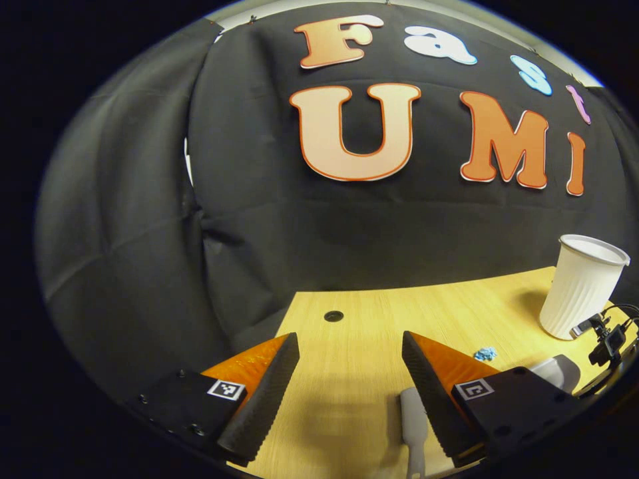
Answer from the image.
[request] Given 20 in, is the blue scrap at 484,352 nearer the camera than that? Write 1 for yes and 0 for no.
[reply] 1
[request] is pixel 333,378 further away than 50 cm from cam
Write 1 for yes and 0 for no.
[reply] 0
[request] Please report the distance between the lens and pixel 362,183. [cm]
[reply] Pixel 362,183 sits about 46.0 cm away.
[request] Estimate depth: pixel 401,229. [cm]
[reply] 48.3 cm.
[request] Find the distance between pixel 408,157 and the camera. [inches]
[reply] About 16.2 in from the camera.
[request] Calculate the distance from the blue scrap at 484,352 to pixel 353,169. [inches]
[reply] It's about 21.4 in.
